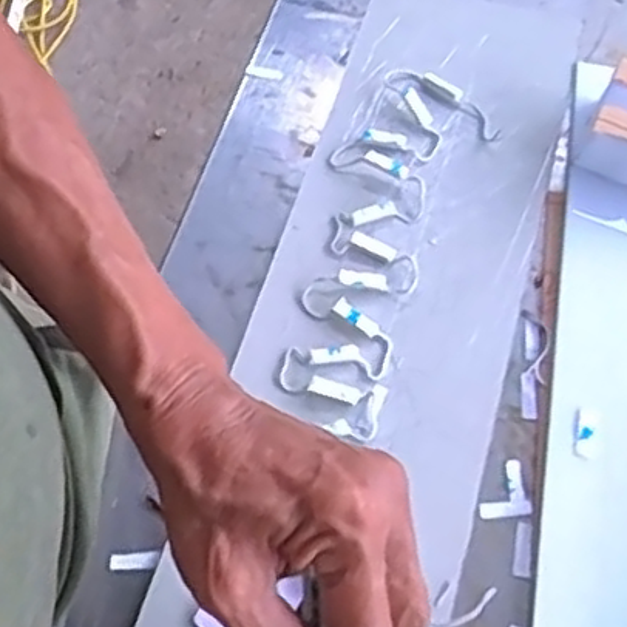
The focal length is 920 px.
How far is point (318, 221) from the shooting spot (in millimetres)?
545

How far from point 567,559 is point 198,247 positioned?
0.253m

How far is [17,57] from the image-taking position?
37.3 cm

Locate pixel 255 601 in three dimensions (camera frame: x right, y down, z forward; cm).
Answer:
(-2.1, 9.7, 32.9)

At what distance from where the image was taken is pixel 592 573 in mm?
464

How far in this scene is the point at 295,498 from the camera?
1.072 feet

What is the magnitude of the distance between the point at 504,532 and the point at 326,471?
17.6 centimetres

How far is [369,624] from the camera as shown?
32.9 cm

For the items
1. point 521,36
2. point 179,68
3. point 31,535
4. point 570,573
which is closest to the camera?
point 31,535

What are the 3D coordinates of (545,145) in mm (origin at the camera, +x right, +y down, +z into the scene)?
(139, -102, 562)

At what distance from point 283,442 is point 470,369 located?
0.191 meters

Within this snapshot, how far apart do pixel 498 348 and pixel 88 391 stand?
21.8 centimetres

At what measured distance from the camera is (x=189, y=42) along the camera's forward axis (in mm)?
1519

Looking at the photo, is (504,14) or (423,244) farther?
(504,14)

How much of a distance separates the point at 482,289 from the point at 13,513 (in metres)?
0.301

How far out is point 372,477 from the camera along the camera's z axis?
1.098 feet

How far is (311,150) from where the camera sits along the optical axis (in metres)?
0.566

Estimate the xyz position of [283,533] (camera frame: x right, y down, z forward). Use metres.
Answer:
(-0.011, 0.074, 0.326)

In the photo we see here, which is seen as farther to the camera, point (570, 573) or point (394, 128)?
point (394, 128)

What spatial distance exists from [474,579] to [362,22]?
34.9 cm

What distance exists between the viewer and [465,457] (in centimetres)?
49.3

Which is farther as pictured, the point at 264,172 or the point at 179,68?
the point at 179,68

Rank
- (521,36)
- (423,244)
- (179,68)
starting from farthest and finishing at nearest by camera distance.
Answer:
(179,68) → (521,36) → (423,244)
